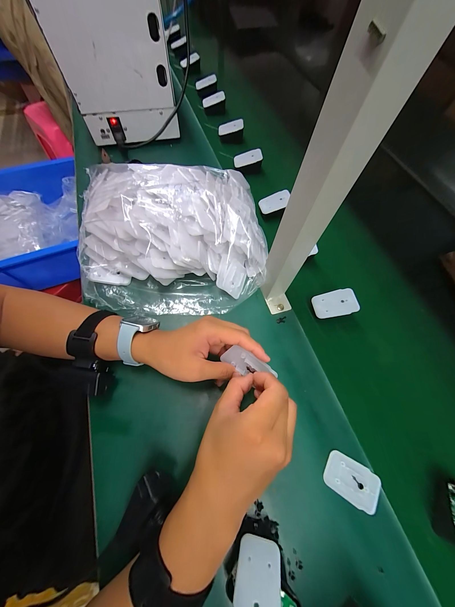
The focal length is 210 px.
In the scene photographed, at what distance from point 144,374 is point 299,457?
246 millimetres

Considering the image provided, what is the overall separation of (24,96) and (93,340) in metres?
2.564

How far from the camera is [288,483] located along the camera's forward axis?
0.888 ft

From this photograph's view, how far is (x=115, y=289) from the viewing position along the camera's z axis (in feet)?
1.232

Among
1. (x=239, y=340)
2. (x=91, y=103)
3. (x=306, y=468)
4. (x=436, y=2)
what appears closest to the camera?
(x=436, y=2)

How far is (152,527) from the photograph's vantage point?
0.206 metres

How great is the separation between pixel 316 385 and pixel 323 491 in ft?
0.415

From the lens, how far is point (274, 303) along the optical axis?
0.378 m

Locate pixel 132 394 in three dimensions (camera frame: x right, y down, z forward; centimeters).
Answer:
(-13.6, 13.2, 30.6)

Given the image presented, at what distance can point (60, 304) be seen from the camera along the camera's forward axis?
0.314m

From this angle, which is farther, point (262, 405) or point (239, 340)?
point (239, 340)

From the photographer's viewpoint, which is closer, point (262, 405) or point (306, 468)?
point (262, 405)

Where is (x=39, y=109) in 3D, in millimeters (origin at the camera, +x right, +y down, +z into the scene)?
(-926, -954, 1047)

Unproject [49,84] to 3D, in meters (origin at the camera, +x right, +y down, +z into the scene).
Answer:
(-0.756, -0.929, 0.901)

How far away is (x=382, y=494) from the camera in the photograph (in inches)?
10.63

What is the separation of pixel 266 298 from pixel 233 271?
78mm

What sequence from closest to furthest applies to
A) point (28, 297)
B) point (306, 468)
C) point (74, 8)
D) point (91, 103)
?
point (306, 468), point (28, 297), point (74, 8), point (91, 103)

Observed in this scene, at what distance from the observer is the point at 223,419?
0.679 feet

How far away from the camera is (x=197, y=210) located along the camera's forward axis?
0.345 m

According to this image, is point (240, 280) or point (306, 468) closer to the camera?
point (306, 468)

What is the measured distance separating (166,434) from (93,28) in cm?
69.8

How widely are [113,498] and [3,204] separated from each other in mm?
860

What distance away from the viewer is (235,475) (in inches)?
6.88
